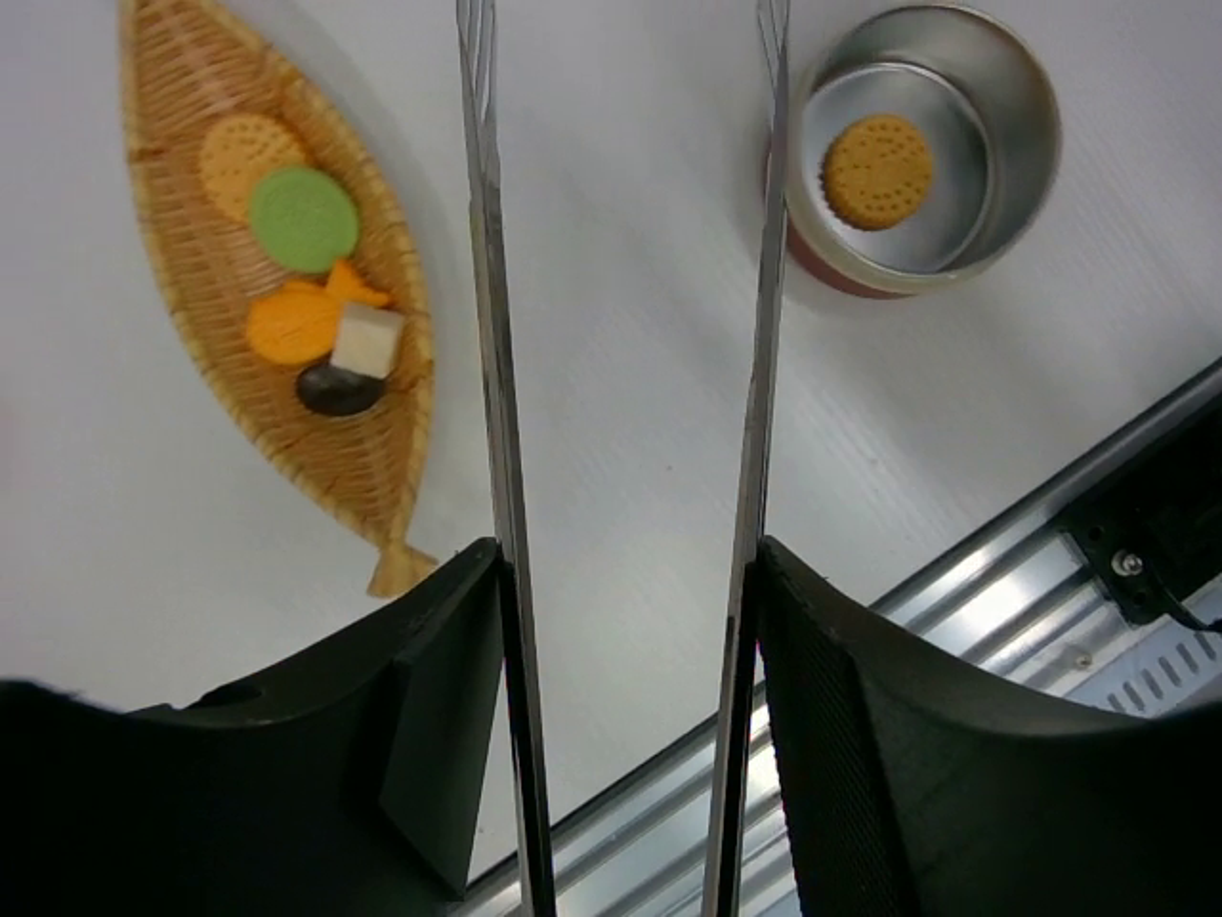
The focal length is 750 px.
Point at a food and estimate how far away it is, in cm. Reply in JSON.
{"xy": [881, 163], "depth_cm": 33.5}
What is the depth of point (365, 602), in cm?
36.0
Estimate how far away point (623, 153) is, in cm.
35.0
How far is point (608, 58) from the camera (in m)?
0.346
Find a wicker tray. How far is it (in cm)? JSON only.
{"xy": [197, 65], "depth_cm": 31.2}
